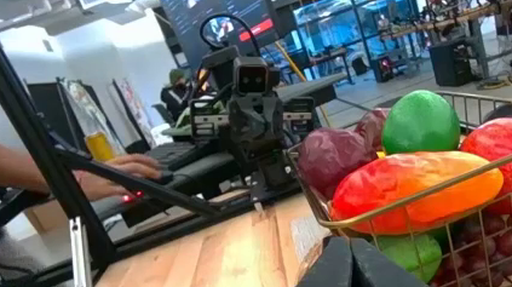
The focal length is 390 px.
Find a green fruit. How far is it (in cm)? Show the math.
Pixel: (421, 128)
Opposite edges: (386, 123), (458, 119)
Apparent span = √((458 − 386)² + (123 − 119)²) = 72 px
Actual span ≈ 6.1 cm
Depth = focal length × actual span ÷ apparent span = 390 × 6.1 ÷ 72 = 33.0 cm
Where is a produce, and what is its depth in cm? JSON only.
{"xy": [400, 174], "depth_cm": 27.1}
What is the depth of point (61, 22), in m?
4.902
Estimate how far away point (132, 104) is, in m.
5.492
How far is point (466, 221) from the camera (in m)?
0.303
